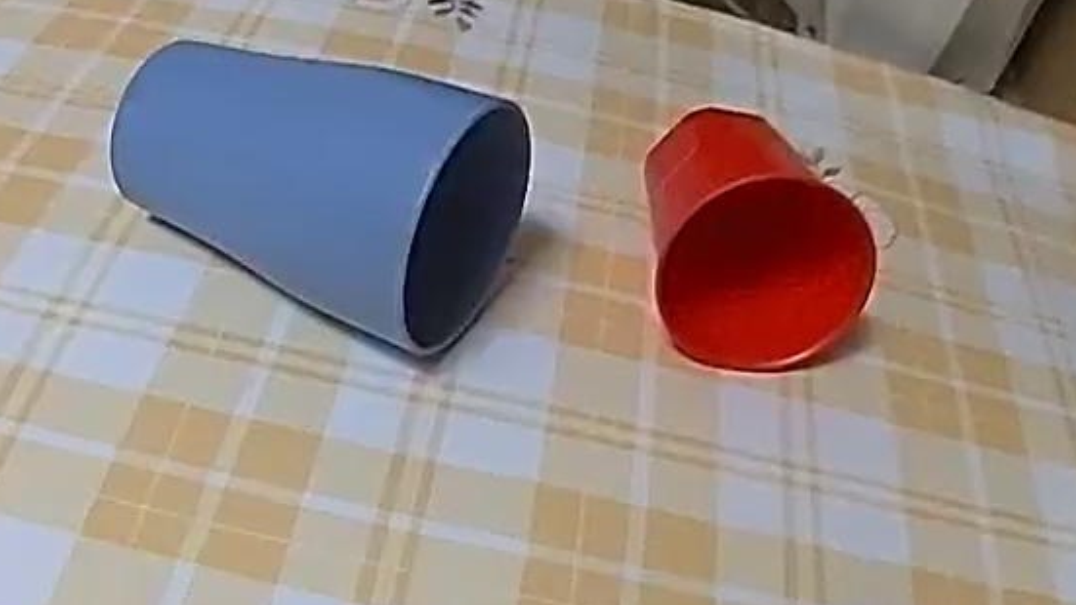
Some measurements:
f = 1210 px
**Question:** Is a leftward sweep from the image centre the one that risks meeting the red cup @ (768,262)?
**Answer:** no

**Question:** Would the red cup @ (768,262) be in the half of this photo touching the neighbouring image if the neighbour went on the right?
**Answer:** yes

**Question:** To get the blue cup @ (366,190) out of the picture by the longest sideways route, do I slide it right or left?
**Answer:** right

